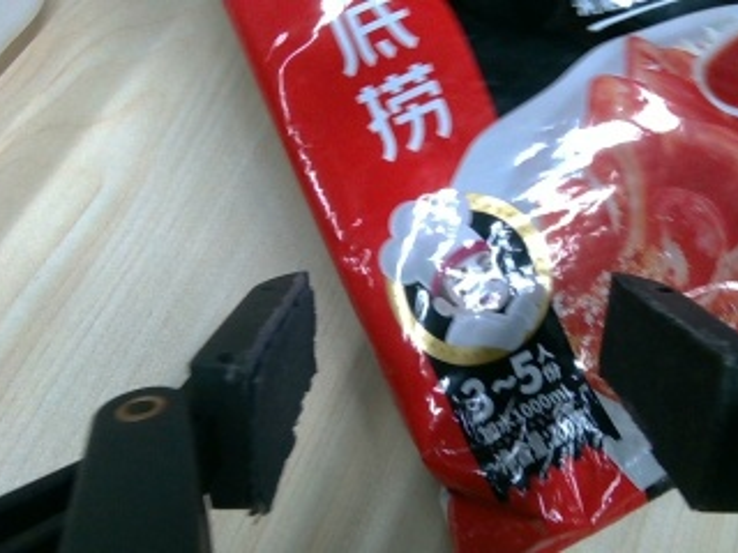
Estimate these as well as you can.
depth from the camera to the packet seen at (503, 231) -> 0.115 m.
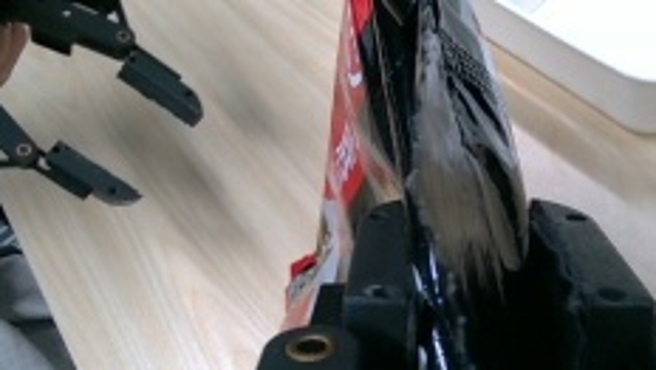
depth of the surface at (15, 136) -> 0.264 m.
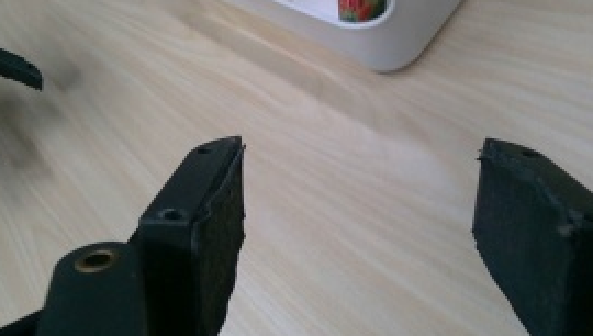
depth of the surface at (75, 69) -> 0.388 m.
